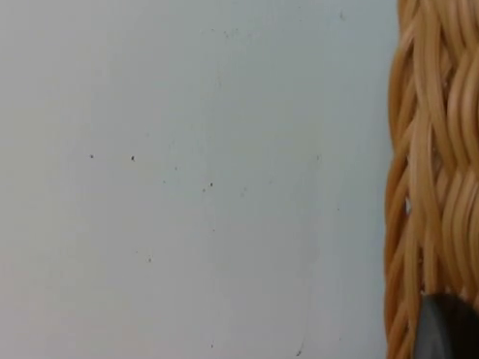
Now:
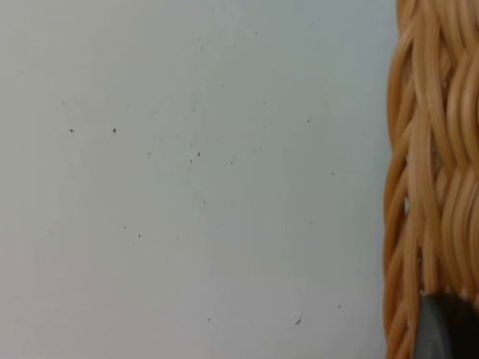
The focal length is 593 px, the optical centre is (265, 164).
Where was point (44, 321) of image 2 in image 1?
[51, 349]
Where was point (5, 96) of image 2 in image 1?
[32, 127]
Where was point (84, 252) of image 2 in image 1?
[96, 283]
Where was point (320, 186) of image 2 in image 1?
[327, 229]
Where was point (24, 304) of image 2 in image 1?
[34, 331]
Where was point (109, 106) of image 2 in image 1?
[130, 141]
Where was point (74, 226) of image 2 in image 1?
[87, 256]
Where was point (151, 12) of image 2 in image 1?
[176, 54]
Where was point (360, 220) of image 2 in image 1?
[364, 265]
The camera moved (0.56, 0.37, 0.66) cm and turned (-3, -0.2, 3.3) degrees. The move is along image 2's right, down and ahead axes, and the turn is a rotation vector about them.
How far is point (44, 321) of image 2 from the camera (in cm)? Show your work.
Match in image 1: (51, 349)
Lens distortion: small
With the camera's turn undone = (51, 349) rotated by (3, 0.2, -3.3) degrees = (67, 327)
Parallax in x = 67 − 44 = 23 px
Pixels from centre = 67 − 265 = -198 px
Depth = (focal length × move right − pixels from centre × move ahead) / parallax = (593 × 0.56 − (-198) × 0.66) / 23 = (332.08 − (-130.68)) / 23 = 462.76 / 23 = 20.1 cm
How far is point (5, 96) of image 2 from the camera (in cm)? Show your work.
Match in image 1: (32, 127)
Lens distortion: small
With the camera's turn undone = (32, 127) rotated by (3, 0.2, -3.3) degrees = (31, 109)
Parallax in x = 31 − 5 = 26 px
Pixels from centre = 31 − 265 = -234 px
Depth = (focal length × move right − pixels from centre × move ahead) / parallax = (593 × 0.56 − (-234) × 0.66) / 26 = (332.08 − (-154.44)) / 26 = 486.52 / 26 = 18.7 cm
